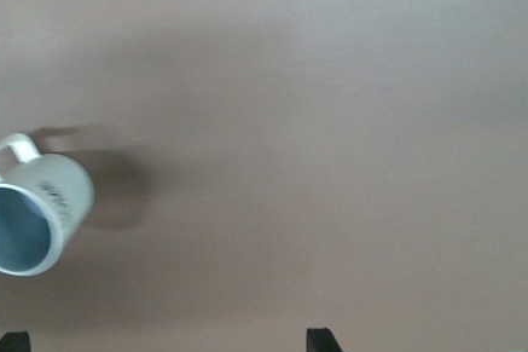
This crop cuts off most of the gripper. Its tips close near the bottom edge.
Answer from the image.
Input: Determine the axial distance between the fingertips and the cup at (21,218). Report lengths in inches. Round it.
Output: Around 11 inches
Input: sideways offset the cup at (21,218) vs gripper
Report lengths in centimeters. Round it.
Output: Left: 16 centimeters
